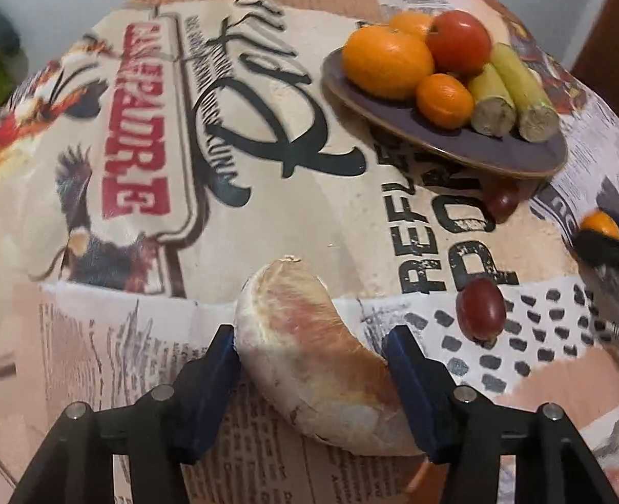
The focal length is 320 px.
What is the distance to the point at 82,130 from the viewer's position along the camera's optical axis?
146 millimetres

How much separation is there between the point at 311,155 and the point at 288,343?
0.102m

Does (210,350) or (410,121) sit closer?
(210,350)

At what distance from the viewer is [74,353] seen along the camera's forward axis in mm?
106

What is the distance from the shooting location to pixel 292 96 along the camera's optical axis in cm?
18.2

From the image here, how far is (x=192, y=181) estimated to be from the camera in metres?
0.157

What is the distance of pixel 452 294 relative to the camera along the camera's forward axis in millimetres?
132

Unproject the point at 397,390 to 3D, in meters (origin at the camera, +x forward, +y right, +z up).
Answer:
(0.088, 0.027, -0.042)

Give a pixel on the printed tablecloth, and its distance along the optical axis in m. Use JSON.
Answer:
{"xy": [110, 332], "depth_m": 0.107}

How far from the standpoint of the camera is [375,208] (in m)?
0.151

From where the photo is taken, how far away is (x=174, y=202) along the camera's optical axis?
5.94 inches

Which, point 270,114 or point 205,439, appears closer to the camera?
point 205,439

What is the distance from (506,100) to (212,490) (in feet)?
0.804

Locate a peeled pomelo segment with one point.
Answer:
(321, 357)

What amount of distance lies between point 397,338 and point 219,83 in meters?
0.189

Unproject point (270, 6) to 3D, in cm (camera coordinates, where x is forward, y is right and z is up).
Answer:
(25.2, -4.2, 25.2)

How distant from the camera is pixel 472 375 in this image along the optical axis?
0.371 feet

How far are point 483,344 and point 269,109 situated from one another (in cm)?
17.2

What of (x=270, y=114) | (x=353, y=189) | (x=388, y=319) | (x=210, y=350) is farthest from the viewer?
(x=270, y=114)
